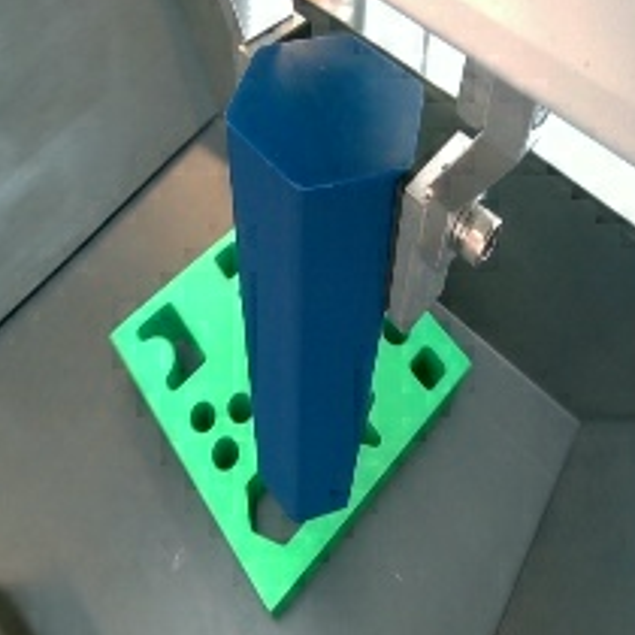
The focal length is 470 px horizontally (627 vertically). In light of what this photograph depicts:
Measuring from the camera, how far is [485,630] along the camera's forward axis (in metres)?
0.380

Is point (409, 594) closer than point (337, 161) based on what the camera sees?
No

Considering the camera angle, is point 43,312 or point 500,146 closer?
point 500,146

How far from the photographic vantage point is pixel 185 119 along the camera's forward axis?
0.579m

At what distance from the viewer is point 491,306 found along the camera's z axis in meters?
0.466

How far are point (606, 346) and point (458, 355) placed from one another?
12.4cm

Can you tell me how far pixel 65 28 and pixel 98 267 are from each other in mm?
195

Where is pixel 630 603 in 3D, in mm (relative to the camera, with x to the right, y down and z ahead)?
(221, 151, 327)

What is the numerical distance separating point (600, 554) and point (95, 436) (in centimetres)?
43.6

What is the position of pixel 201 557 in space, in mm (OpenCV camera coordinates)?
(-99, 153, 399)

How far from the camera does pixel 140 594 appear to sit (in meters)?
0.386

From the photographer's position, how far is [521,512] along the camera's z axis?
0.417 meters

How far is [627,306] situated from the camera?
374 mm

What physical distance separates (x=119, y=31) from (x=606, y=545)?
0.613 m

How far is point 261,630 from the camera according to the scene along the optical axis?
1.239 feet

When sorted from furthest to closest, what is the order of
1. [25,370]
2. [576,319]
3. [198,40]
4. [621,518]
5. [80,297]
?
1. [198,40]
2. [80,297]
3. [25,370]
4. [576,319]
5. [621,518]

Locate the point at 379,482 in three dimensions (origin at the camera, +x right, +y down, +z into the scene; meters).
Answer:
(0.052, 0.103, 0.391)

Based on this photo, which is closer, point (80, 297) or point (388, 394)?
point (388, 394)

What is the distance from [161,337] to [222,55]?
0.894 feet

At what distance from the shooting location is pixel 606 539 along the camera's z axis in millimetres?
364

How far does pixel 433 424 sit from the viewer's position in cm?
44.7

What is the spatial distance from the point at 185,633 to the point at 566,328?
14.94 inches

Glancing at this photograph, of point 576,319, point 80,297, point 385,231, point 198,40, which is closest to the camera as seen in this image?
point 385,231
